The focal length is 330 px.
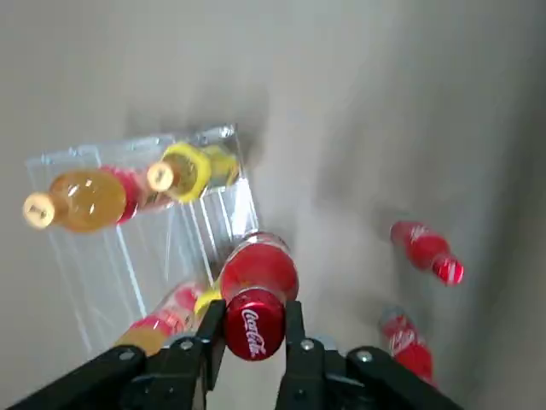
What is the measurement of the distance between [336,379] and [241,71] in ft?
1.659

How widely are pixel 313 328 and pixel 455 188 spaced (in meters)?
0.326

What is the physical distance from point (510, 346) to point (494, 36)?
476 mm

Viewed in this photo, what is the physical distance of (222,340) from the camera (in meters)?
0.136

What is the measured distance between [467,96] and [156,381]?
1.796ft

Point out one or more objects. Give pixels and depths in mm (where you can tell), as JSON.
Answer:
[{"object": "clear rack", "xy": [129, 261]}, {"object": "red cola bottle", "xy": [256, 290], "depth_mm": 145}]

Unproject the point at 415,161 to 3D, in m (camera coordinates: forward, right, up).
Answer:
(0.506, 0.216, 0.074)

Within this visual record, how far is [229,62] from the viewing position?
52.1cm

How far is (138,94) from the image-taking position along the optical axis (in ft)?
1.805

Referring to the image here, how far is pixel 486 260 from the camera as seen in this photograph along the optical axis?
1.689 feet

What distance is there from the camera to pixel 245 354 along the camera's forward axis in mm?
137

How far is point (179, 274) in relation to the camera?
1.944 feet

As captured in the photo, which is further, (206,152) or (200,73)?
(200,73)

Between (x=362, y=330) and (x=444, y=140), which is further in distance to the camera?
(x=362, y=330)

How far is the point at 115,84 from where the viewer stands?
553 mm

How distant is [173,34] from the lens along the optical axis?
526 millimetres

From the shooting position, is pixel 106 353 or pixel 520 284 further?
pixel 520 284

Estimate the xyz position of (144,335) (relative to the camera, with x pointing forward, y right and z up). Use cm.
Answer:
(36.4, -14.4, -13.9)
